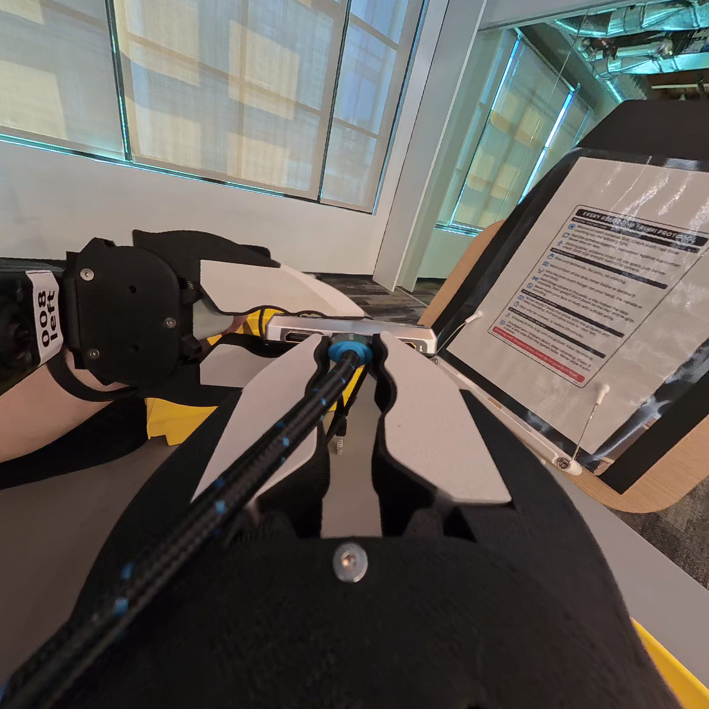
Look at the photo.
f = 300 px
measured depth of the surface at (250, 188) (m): 2.60
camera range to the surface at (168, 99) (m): 2.06
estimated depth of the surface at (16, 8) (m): 1.58
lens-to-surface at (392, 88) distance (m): 2.84
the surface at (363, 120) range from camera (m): 2.85
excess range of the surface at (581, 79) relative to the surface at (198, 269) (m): 3.81
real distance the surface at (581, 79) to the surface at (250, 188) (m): 4.71
